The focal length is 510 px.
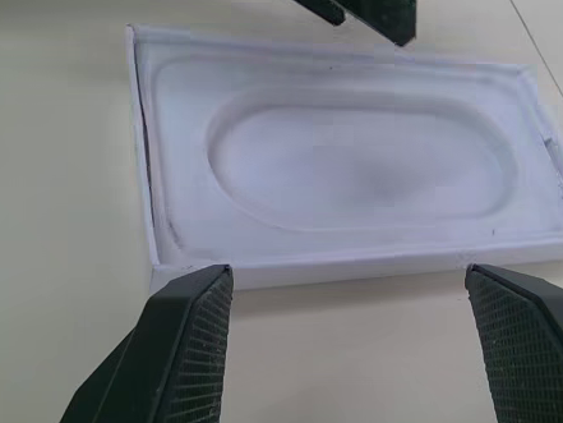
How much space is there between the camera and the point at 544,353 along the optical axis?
0.067 metres

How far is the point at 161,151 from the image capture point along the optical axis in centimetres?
17.6

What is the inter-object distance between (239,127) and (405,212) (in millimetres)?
73

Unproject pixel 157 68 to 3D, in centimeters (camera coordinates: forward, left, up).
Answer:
(19.5, 4.6, 5.3)

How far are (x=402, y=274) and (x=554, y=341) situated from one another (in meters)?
0.115

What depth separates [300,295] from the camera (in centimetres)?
16.6

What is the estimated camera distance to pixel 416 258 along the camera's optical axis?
6.93 inches

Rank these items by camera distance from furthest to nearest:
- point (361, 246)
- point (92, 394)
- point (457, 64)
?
point (457, 64)
point (361, 246)
point (92, 394)

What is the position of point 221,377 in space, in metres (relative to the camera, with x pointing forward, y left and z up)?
(0.086, 0.010, -0.029)

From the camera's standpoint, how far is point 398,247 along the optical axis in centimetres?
17.9

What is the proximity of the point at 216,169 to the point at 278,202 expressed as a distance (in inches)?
1.00

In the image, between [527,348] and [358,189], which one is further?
[358,189]

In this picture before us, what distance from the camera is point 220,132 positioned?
0.192 meters

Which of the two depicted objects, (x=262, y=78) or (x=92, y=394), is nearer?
(x=92, y=394)

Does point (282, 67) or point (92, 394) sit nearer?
point (92, 394)

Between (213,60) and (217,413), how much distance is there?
15.5 centimetres

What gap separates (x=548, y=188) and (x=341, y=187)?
0.338ft

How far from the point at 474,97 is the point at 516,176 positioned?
0.043 meters

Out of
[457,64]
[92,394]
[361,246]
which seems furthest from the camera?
[457,64]

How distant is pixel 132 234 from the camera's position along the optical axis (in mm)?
167

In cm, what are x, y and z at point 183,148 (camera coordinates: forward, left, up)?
(17.8, 3.4, 2.1)

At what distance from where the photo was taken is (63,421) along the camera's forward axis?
60 millimetres

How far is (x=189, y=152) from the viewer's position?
17.8 cm
